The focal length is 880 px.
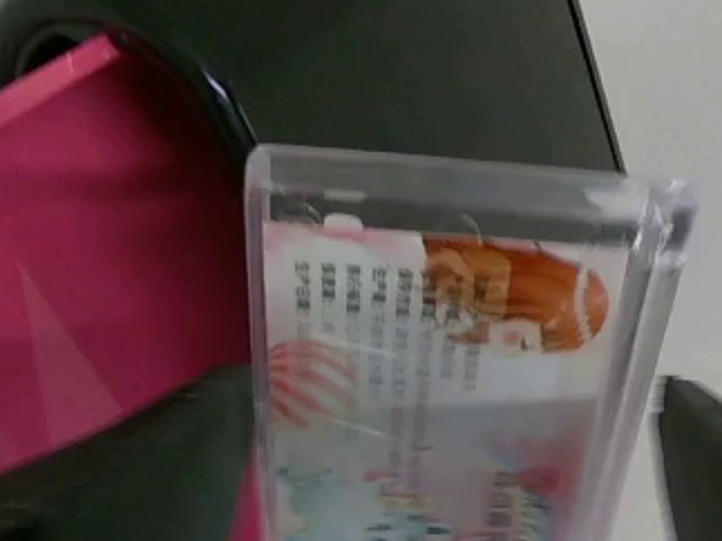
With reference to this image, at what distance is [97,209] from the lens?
18.4 centimetres

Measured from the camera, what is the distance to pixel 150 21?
6.75 inches

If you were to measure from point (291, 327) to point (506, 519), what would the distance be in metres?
0.052

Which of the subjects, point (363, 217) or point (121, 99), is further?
point (121, 99)

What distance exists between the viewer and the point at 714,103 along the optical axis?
55.6 cm

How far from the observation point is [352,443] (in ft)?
0.476

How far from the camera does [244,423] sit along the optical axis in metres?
0.151

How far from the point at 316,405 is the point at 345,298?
0.071 feet

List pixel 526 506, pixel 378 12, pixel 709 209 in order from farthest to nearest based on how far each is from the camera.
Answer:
pixel 709 209
pixel 378 12
pixel 526 506

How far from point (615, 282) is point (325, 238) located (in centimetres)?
4.2

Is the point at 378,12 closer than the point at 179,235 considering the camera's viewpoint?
No

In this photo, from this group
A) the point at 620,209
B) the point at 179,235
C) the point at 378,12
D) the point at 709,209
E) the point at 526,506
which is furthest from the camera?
the point at 709,209

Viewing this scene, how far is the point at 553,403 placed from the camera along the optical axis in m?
0.137

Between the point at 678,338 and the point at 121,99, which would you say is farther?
the point at 678,338

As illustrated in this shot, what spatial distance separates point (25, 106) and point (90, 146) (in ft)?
0.058

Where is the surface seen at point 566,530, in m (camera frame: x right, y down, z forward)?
(0.036, 0.046, 0.150)

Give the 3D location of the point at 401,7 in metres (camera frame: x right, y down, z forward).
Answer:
(0.011, -0.067, 0.226)

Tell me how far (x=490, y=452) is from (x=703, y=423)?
0.040m

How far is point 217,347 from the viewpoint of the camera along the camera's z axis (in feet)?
0.696

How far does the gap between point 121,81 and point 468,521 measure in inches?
4.21

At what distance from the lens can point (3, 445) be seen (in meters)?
0.182

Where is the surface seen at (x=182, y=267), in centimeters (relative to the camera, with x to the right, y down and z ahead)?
(-3.8, -0.1, 20.0)

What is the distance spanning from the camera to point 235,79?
6.96 inches
